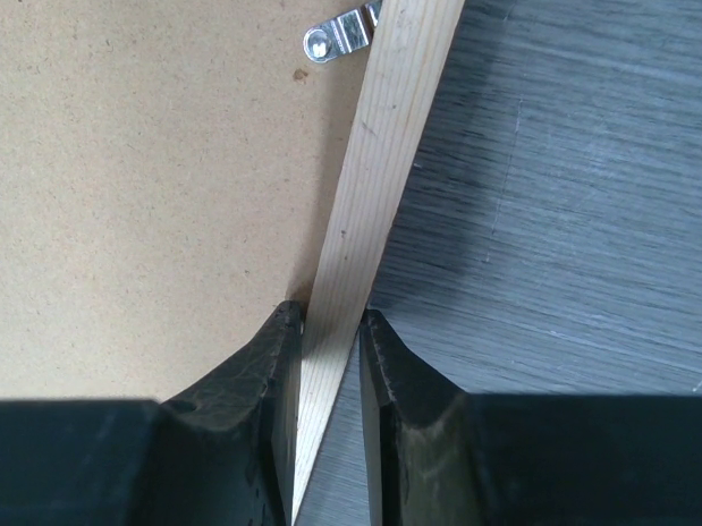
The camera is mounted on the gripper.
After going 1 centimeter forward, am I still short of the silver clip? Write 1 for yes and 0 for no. 1
